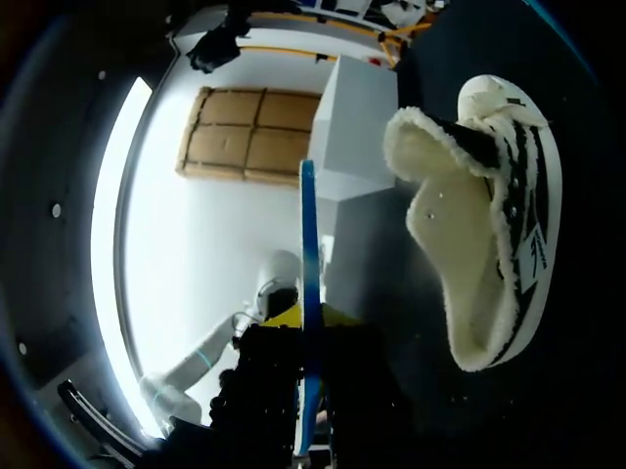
If I'm looking through this camera, how far away is the point at x=426, y=237? -> 13.6 cm.
the depth at the point at x=167, y=177? -> 137.6 cm.
camera to the point at x=464, y=362 distance pls -> 10.4 cm.
I'd like the distance from the camera to the point at x=239, y=82. -> 142.7 cm.
